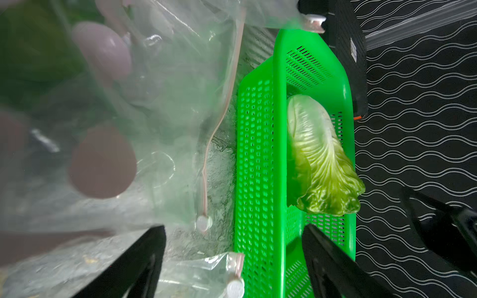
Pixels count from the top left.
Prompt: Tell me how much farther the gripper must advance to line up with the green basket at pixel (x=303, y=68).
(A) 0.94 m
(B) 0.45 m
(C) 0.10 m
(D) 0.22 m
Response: (D) 0.22 m

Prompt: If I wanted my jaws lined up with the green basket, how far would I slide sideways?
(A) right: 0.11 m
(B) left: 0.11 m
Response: (A) right: 0.11 m

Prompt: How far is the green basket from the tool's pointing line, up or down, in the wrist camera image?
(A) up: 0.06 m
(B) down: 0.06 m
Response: (A) up: 0.06 m

